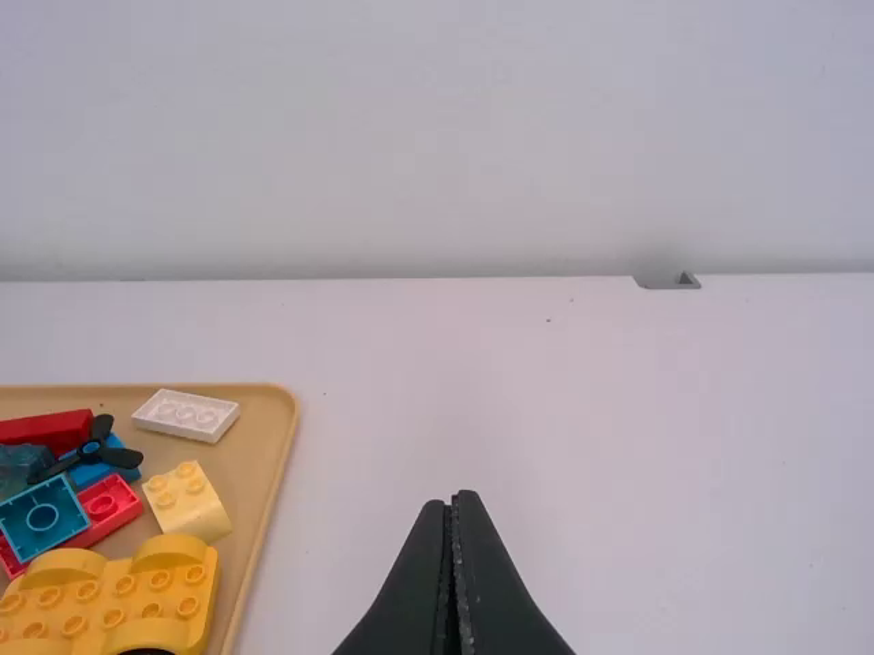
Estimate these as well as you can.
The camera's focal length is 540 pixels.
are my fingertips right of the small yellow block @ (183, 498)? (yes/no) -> yes
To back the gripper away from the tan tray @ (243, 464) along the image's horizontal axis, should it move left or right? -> right
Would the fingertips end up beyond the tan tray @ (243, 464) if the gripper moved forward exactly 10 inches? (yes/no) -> yes
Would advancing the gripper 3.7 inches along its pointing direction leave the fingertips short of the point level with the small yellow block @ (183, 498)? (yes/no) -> yes
